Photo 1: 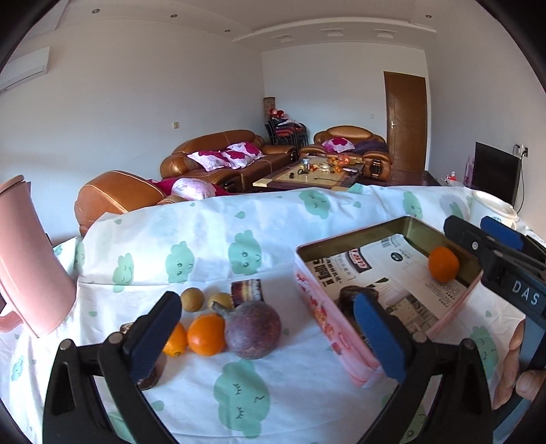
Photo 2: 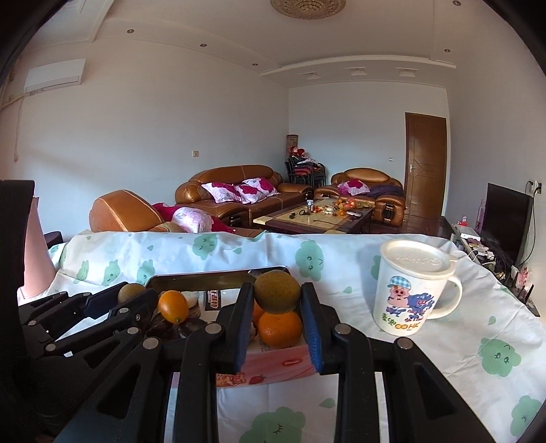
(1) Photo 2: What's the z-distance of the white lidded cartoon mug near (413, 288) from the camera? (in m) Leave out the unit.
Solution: 0.17
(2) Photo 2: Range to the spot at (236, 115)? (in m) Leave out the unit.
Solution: 3.10
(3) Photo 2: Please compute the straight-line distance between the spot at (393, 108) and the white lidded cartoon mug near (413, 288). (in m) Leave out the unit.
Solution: 4.48
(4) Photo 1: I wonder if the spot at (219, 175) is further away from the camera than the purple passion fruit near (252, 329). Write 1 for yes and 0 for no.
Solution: 1
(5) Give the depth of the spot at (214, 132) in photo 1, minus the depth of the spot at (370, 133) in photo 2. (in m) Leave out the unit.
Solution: -0.57
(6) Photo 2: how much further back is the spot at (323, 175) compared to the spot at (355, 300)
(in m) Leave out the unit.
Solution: 3.92
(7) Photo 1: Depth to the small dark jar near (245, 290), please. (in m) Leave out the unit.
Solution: 0.19
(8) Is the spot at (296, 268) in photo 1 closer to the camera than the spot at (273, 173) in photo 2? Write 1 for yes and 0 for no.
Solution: 1
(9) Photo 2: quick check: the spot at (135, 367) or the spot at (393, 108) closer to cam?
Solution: spot at (135, 367)
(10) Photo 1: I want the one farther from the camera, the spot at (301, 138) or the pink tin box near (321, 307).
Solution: spot at (301, 138)
